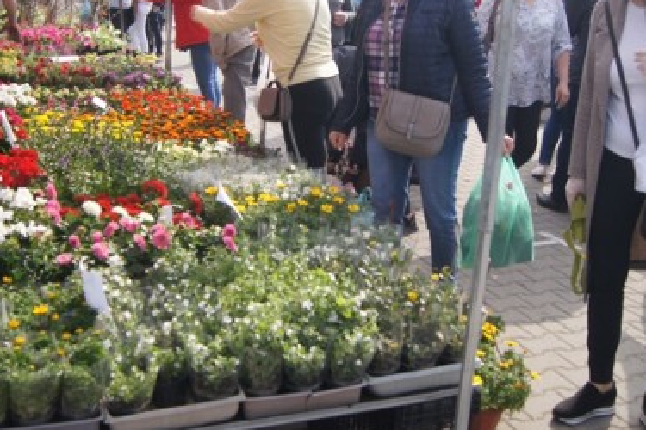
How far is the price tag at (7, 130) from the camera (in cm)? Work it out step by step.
Opposite edges: (0, 110), (14, 146)
Physical size ~ 21.1 cm
Size in the image = sqrt((14 - 0)**2 + (146 - 110)**2) = 39 px
Focal length ~ 860 px
Distance from the camera = focal length * physical size / size in the image = 860 * 21.1 / 39 = 465.3 cm
